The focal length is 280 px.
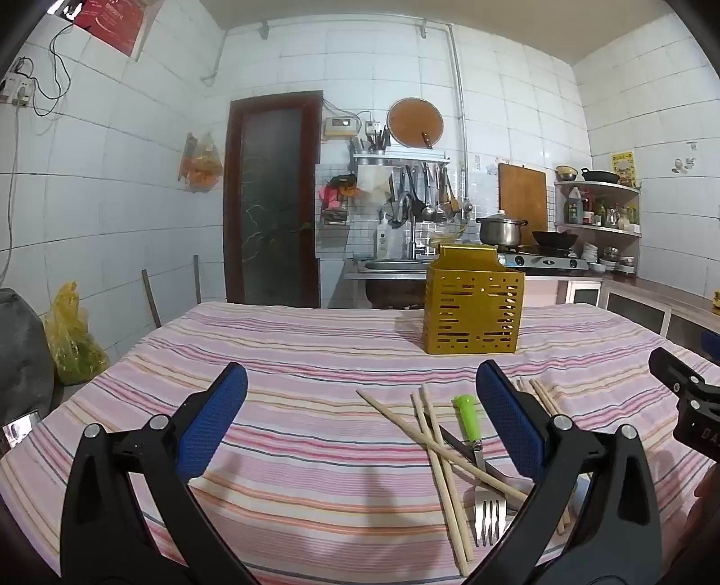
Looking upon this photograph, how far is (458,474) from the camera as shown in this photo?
0.571 ft

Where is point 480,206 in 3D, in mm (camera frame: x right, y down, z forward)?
(795, -526, 1658)

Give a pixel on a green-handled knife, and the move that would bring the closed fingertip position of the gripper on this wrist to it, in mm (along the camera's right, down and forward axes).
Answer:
(468,416), offset (108, 95, 109)

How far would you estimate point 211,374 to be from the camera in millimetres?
310

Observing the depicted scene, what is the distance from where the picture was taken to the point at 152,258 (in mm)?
1210

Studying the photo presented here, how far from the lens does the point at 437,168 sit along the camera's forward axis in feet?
5.181

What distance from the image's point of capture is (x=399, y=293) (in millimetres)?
1258

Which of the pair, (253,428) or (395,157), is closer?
(253,428)

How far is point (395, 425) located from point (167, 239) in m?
1.664

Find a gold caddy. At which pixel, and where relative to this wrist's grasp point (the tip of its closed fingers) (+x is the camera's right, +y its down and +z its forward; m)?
[473,311], offset (0.169, 0.002, 0.259)

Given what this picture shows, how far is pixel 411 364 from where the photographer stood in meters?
0.369

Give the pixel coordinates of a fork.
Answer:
[489, 513]

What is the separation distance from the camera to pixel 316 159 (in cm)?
159.0

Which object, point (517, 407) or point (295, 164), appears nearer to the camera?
point (517, 407)

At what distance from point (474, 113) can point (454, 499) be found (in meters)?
2.079

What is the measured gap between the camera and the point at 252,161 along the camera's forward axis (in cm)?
159.8

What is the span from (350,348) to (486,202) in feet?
5.376

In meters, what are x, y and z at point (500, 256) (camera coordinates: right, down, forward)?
(0.690, -0.149, 1.238)

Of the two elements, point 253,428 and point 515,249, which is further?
point 515,249

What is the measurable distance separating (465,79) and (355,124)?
3.039 ft

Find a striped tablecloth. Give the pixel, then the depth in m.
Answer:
[293,428], 0.235 m
